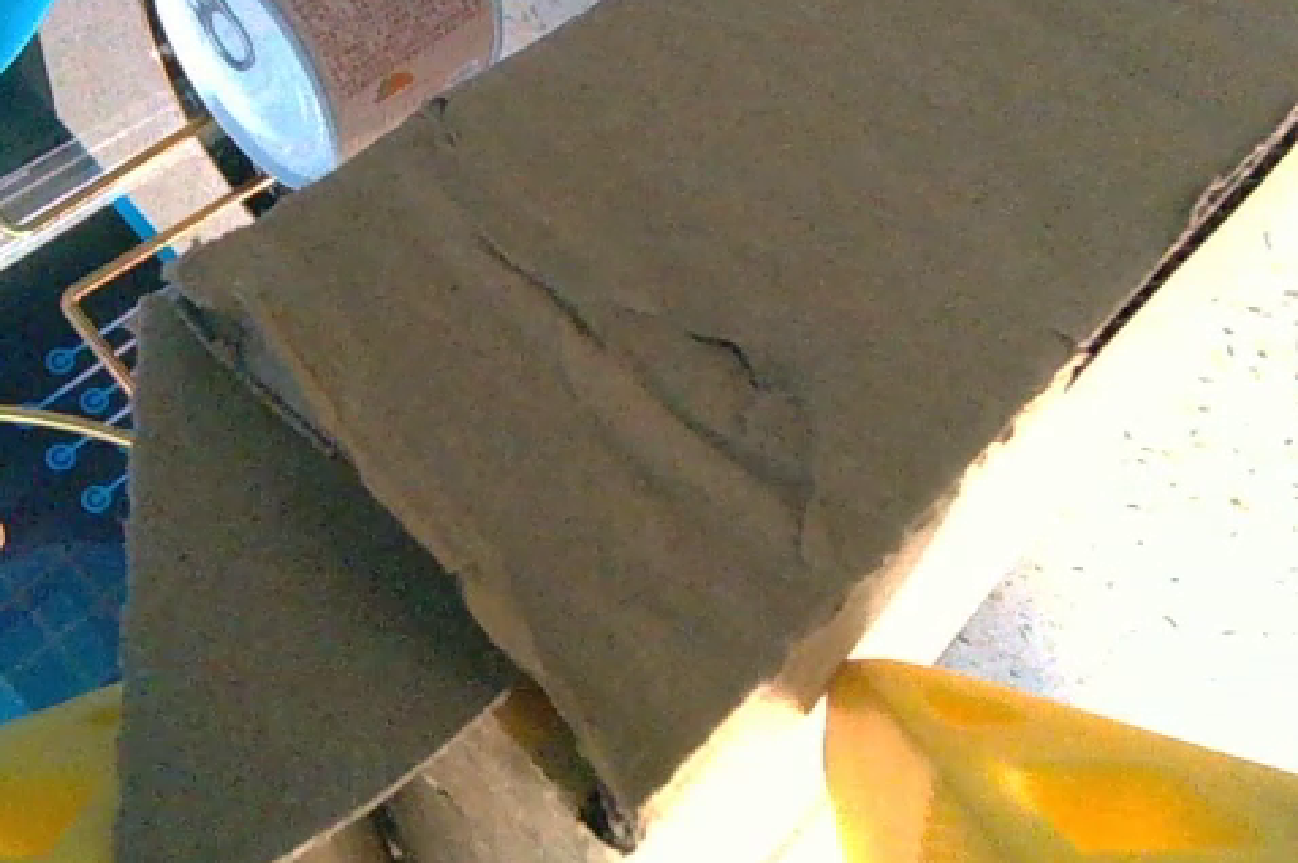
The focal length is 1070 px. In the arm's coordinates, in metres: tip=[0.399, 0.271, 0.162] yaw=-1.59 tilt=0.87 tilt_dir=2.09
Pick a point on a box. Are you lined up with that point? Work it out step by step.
Box: at (674, 321)
Spot straight below the gripper: (1244, 10)
Gap right in the picture ≈ -0.007 m
Gap up in the picture ≈ 0.031 m (measured parallel to the ground, though from here the point appears below the landing spot)
Picture right, in the arm's axes = (cos(yaw), sin(yaw)) = (cos(-1.59), sin(-1.59)) = (-0.019, -1.000)
Picture up, in the arm's axes = (-sin(yaw), cos(yaw)) = (1.000, -0.019)
Move = gap right × picture right + gap up × picture up = -0.007 × (-0.019, -1.000) + 0.031 × (1.000, -0.019) = (0.031, 0.006) m
Target = tip + move = (0.399, 0.271) + (0.031, 0.006) = (0.430, 0.277) m
Distance to move = √(0.031² + 0.006²) = 0.032 m
Lined up (within 0.02 m)? 0.032 ≥ 0.02, so no
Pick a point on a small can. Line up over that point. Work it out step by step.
Small can: at (335, 1)
Spot straight below the gripper: (1244, 10)
Gap right in the picture ≈ -0.175 m
Gap up in the picture ≈ -0.052 m
Picture right, in the arm's axes = (cos(yaw), sin(yaw)) = (cos(-1.59), sin(-1.59)) = (-0.019, -1.000)
Picture up, in the arm's axes = (-sin(yaw), cos(yaw)) = (1.000, -0.019)
Move = gap right × picture right + gap up × picture up = -0.175 × (-0.019, -1.000) + (-0.052) × (1.000, -0.019) = (-0.049, 0.176) m
Target = tip + move = (0.399, 0.271) + (-0.049, 0.176) = (0.350, 0.447) m
Distance to move = √((-0.049)² + 0.176²) = 0.183 m
Lined up to begin with (within 0.02 m)? 0.183 ≥ 0.02, so no
